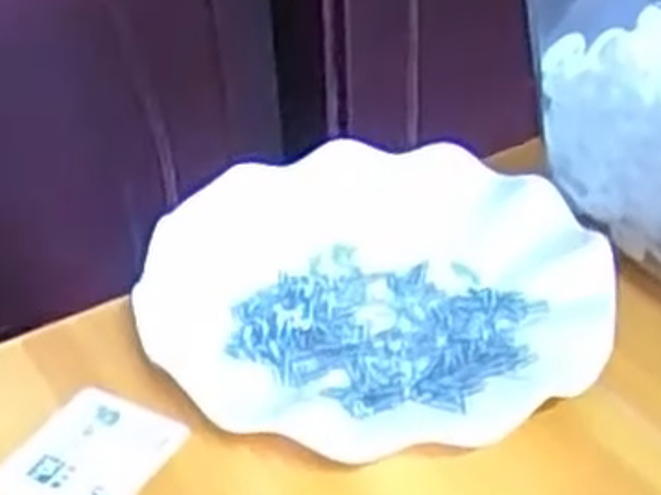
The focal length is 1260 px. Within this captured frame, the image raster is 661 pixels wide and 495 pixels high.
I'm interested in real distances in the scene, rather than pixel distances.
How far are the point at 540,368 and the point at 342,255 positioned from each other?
0.115 m

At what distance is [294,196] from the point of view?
1.812 feet

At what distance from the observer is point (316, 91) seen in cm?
86.4

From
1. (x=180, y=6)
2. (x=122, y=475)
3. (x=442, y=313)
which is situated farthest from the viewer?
(x=180, y=6)

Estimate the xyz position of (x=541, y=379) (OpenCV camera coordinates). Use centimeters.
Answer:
(7.7, 4.8, 45.5)

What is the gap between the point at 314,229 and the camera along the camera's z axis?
1.784 ft

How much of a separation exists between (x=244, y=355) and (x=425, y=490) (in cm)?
8.8

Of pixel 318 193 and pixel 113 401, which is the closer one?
pixel 113 401

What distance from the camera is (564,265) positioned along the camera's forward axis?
0.512 metres

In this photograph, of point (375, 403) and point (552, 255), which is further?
point (552, 255)

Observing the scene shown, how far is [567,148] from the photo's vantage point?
0.526 metres

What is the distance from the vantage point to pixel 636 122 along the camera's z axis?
1.576ft

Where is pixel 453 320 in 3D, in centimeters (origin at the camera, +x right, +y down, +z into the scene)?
(4.9, 2.9, 50.4)

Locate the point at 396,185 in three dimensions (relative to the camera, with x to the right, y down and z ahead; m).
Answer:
(0.029, -0.027, 0.557)

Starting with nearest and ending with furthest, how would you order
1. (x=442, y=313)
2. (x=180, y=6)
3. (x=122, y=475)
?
(x=122, y=475) < (x=442, y=313) < (x=180, y=6)

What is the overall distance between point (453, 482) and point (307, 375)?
69 mm

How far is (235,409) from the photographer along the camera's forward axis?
0.455 metres

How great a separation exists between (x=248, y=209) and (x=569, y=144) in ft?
0.454

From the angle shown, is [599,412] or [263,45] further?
[263,45]

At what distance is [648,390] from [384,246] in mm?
129

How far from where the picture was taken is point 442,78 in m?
0.880

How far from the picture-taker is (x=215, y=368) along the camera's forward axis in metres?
0.475

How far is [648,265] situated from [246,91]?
1.336 ft
